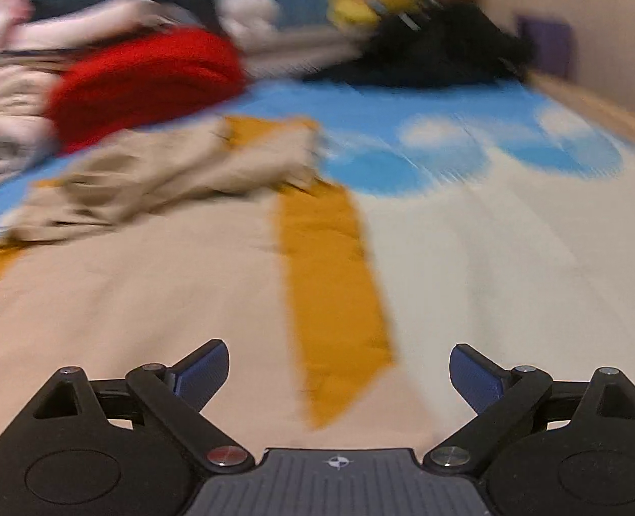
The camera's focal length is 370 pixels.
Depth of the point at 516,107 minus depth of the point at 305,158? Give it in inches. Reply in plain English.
Depth-wise, the point at 516,107 exceeds the point at 305,158 by 10.0 in.

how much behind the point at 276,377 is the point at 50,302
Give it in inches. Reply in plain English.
With the point at 276,377 set to zero depth, the point at 50,302 sits at 4.4 in.

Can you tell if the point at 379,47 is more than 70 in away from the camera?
No

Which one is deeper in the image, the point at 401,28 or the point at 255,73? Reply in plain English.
In terms of distance to the camera, between the point at 255,73 and the point at 401,28 the larger belongs to the point at 255,73.

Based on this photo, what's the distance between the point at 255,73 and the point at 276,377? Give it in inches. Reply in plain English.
The Euclidean distance from the point at 255,73 to the point at 276,377 measures 54.3 in.

